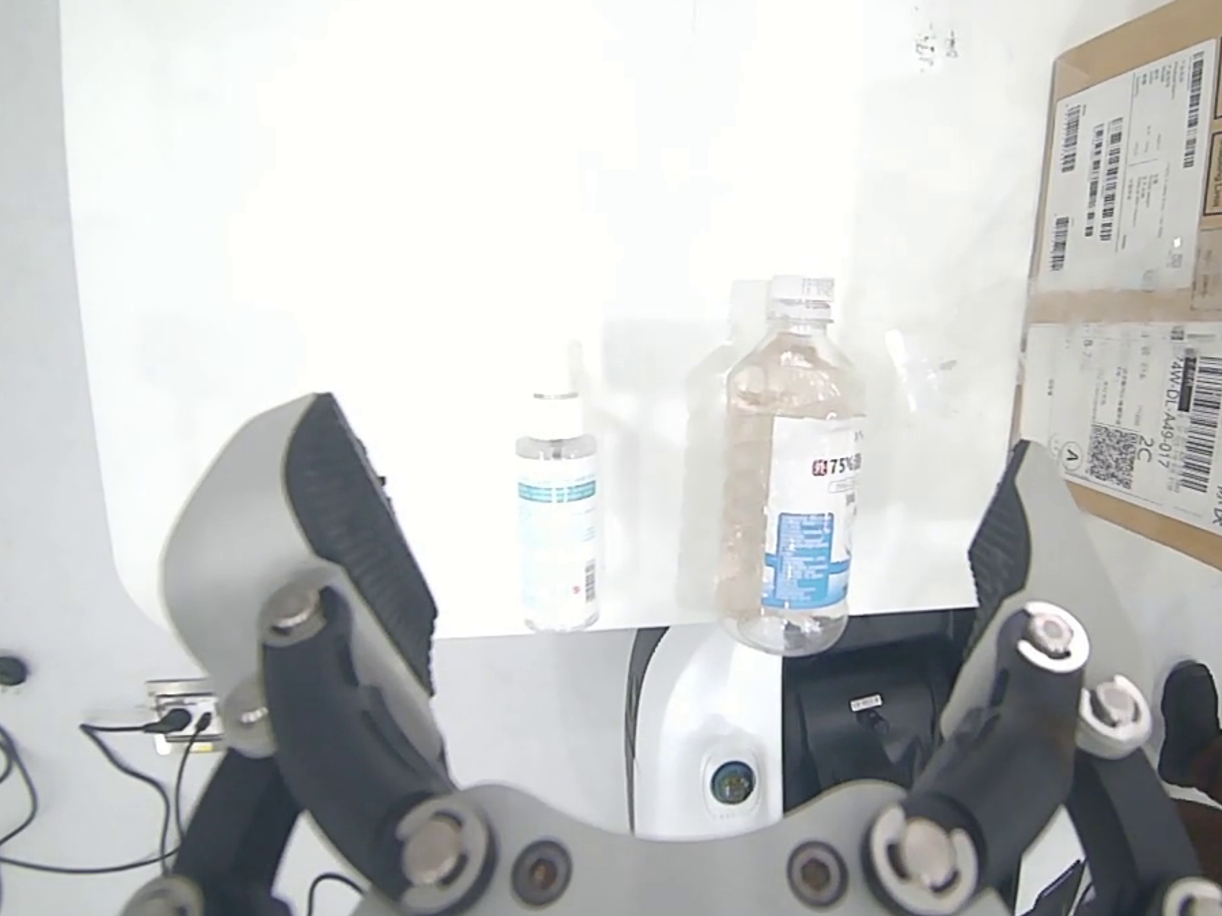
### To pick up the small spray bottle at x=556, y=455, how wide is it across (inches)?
1.5 in

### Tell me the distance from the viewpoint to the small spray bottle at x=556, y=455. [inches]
11.9 in

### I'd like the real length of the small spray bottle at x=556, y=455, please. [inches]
5.1 in

